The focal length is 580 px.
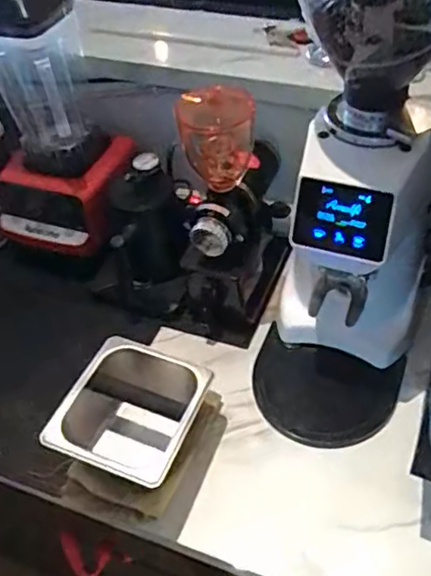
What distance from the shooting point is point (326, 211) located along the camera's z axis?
65.9 centimetres

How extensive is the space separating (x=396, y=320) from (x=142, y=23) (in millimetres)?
644

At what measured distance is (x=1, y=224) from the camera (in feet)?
3.38

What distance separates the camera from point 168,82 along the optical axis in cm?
92.2

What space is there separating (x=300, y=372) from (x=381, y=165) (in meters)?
0.35

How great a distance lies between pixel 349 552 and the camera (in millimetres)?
722

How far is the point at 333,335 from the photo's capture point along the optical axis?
84.1 centimetres

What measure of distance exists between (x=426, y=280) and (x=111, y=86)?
0.60 m

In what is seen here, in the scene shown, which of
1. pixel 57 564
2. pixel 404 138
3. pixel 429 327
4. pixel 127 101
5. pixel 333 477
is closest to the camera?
pixel 404 138

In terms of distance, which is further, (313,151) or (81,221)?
(81,221)

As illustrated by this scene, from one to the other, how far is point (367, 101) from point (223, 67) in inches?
11.50

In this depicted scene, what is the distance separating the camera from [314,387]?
33.52 inches

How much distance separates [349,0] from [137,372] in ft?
1.72

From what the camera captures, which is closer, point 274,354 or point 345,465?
point 345,465

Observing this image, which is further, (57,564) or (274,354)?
(57,564)

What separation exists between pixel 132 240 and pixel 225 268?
0.560ft

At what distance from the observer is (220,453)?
82.3 centimetres

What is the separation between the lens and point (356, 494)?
747 mm

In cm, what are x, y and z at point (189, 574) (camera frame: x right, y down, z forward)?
(-3.6, 41.9, 86.8)

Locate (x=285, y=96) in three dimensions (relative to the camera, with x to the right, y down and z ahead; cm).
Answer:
(10.6, -28.7, 85.0)

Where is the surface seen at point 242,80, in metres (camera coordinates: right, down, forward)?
(0.040, -0.307, 0.844)

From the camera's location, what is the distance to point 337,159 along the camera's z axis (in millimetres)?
688

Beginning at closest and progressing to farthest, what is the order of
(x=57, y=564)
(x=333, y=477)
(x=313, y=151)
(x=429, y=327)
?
(x=313, y=151) → (x=333, y=477) → (x=429, y=327) → (x=57, y=564)
